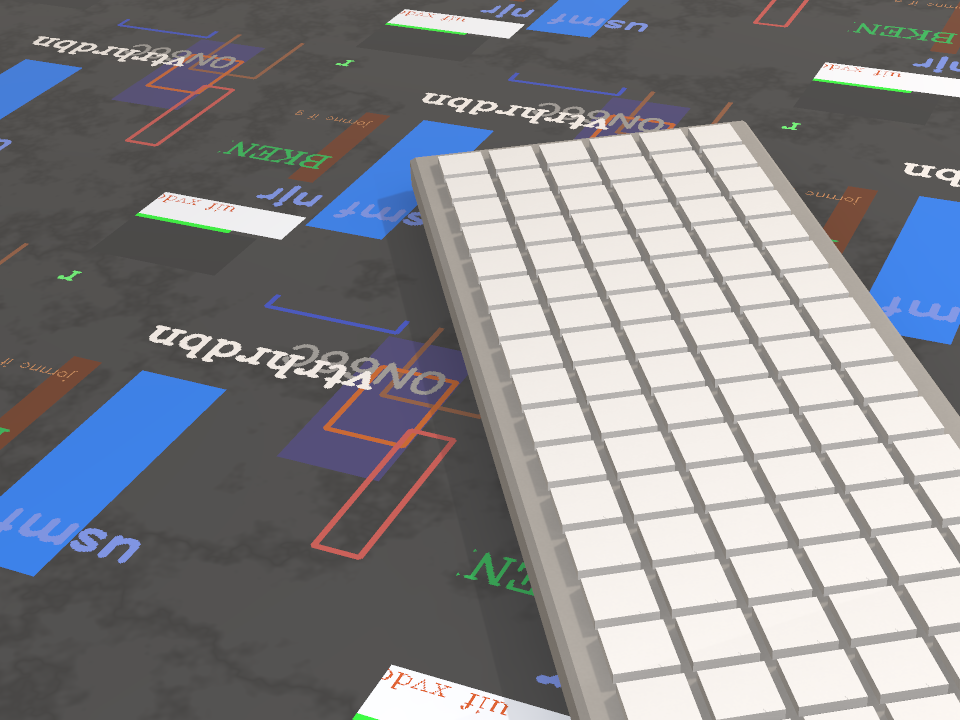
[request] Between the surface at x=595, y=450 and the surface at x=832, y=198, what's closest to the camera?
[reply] The surface at x=595, y=450.
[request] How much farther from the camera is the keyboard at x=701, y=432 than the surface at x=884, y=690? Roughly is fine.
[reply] 88 millimetres.
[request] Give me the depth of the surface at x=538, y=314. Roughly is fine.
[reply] 528 millimetres.
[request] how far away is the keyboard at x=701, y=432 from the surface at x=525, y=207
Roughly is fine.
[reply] 147 millimetres.
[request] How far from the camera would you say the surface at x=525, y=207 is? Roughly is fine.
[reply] 589 millimetres.
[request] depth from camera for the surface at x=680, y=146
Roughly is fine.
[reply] 625 millimetres.
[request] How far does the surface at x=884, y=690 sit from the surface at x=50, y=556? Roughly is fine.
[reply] 225 millimetres.
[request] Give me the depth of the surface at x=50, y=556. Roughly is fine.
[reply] 464 millimetres.
